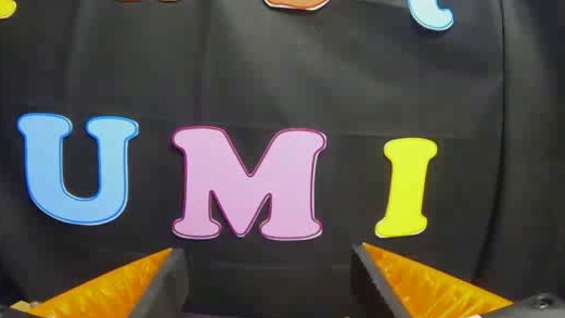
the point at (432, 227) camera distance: 0.916 meters
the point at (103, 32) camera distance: 0.758 meters
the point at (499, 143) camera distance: 0.969 meters
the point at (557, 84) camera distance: 0.860 meters
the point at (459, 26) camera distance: 0.952 meters
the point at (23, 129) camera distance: 0.729 meters
